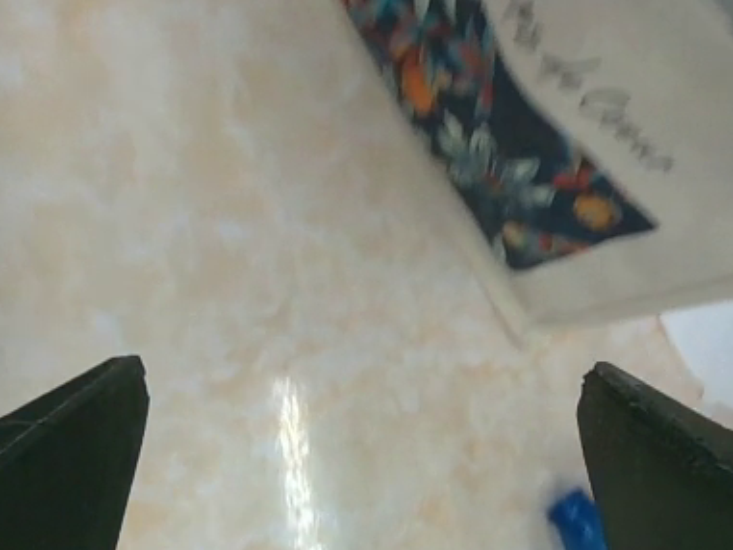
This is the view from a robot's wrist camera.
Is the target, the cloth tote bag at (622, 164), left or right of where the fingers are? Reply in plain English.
Horizontally, the cloth tote bag at (622, 164) is offset from the gripper to the right.
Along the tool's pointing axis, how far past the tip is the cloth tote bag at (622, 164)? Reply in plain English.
The remaining forward travel before the fingers are even with the cloth tote bag at (622, 164) is 0.194 m.
